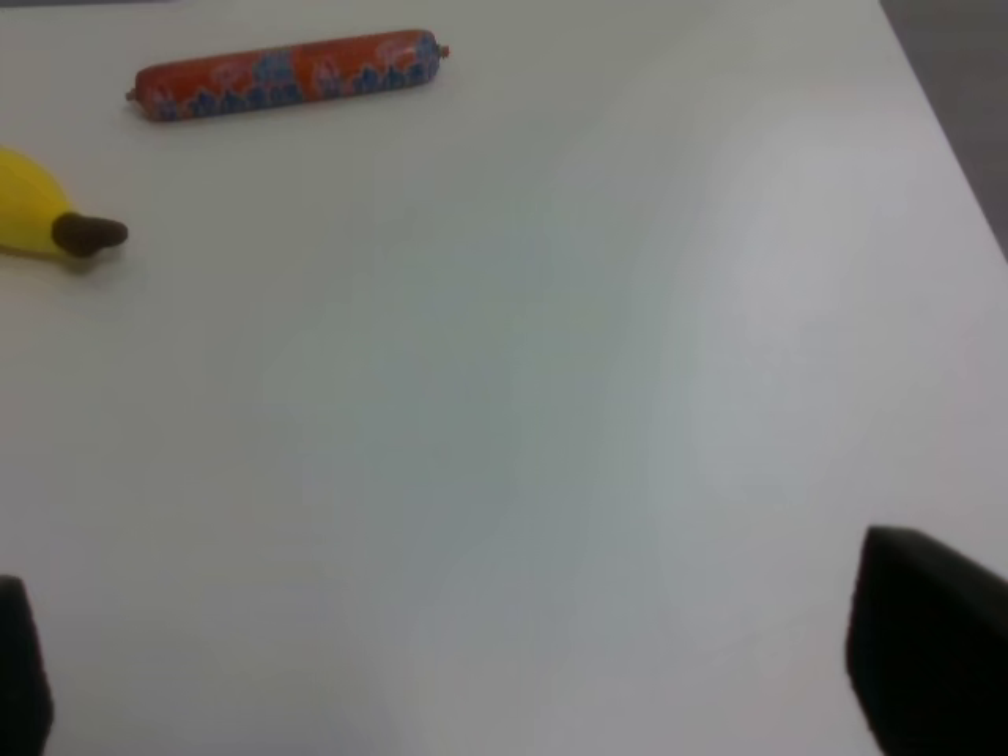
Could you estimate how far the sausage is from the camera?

The depth is 60.4 cm.

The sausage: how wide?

Somewhere near 3.4 cm.

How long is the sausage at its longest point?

around 20.3 cm

